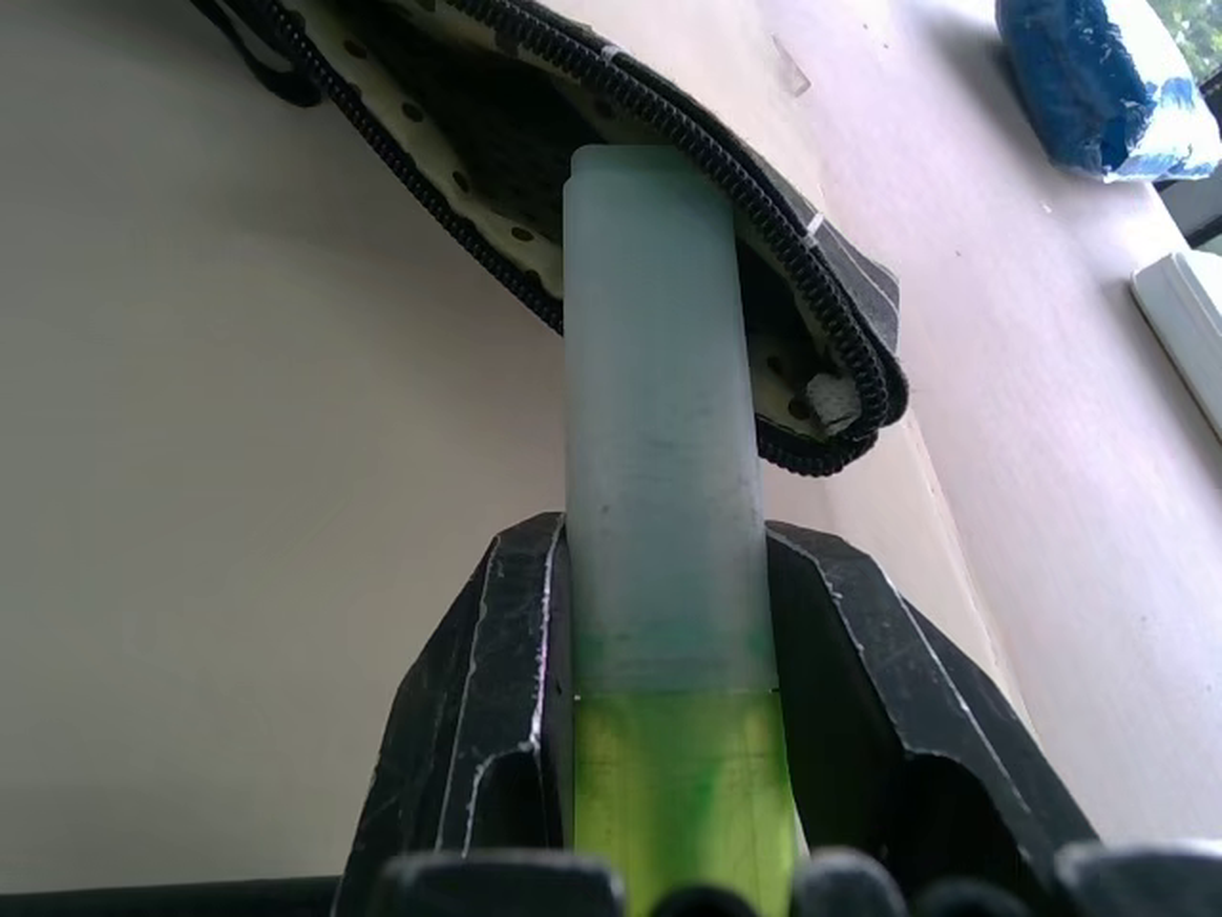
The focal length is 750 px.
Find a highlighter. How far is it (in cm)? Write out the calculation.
Position in the image: (661, 421)
Edges: (568, 533), (764, 529)
Span in pixels = sqrt((764 - 568)^2 + (533 - 529)^2) = 196 px
True span ≈ 2.3 cm
Depth = focal length * true span / span in pixels = 750 * 2.3 / 196 = 8.8 cm
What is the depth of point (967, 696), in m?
0.062
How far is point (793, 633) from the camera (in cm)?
7.9
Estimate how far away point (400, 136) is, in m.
0.121
